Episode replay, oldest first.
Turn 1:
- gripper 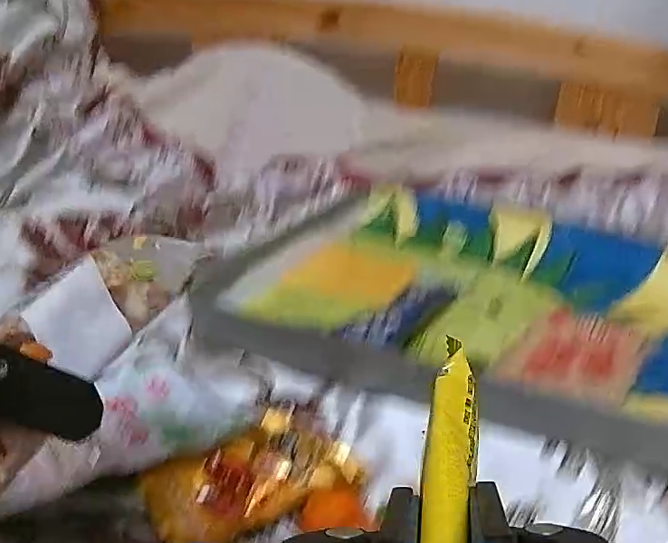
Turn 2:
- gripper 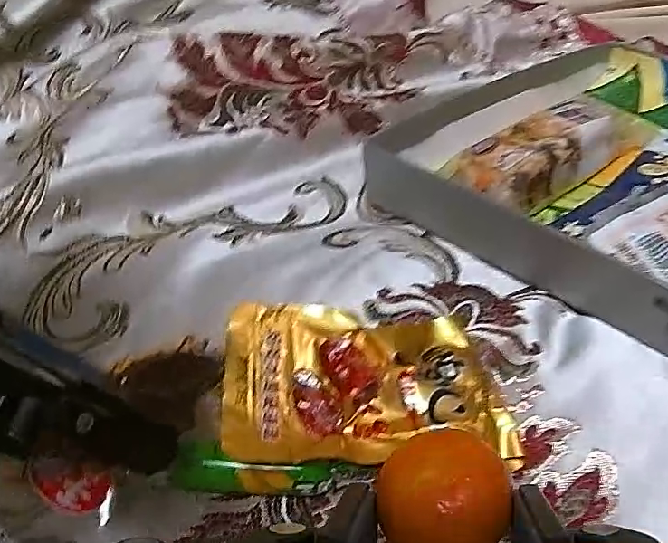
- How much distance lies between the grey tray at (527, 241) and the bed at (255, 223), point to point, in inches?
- 5.2 inches
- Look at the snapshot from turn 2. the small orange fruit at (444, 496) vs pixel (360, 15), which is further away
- Pixel (360, 15)
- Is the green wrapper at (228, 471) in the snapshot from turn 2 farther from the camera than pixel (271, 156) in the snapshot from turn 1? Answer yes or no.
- No
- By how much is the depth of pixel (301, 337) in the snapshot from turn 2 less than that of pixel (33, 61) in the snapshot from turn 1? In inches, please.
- 16.4 inches
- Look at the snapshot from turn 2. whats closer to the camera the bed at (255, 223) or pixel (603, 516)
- Pixel (603, 516)
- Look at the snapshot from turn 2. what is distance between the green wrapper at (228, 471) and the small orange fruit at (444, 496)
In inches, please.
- 4.2 inches
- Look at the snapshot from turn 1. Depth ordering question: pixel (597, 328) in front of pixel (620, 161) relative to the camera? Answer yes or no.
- Yes
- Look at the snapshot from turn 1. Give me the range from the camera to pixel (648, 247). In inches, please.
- 19.9 inches
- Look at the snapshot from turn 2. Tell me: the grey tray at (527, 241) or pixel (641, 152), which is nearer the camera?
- The grey tray at (527, 241)
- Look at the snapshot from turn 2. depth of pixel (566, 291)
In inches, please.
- 10.8 inches
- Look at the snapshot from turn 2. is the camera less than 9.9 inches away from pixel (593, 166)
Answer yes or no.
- No
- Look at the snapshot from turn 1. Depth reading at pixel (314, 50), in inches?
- 30.6 inches
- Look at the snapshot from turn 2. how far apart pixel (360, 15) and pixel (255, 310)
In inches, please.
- 13.3 inches
